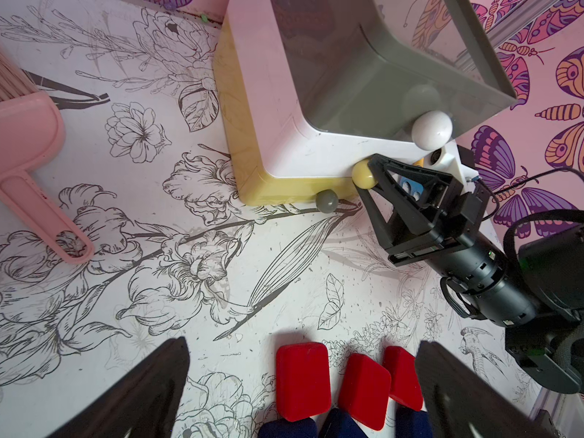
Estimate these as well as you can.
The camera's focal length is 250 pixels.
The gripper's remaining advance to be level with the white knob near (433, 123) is 135 mm.
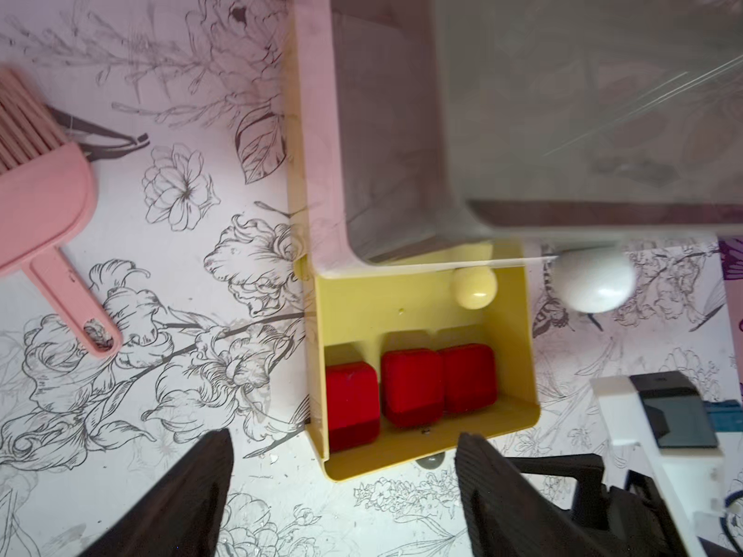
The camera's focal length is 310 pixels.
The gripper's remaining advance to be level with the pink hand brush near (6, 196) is 147 mm.
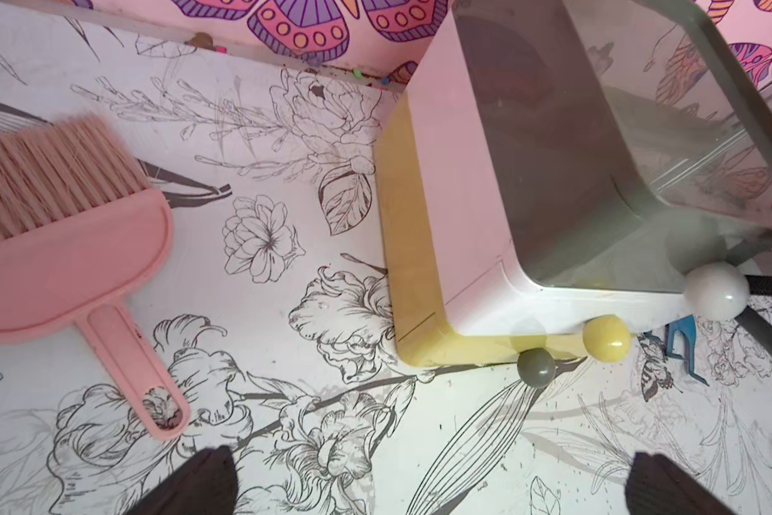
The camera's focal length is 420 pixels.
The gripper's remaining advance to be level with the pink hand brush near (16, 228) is 145 mm.
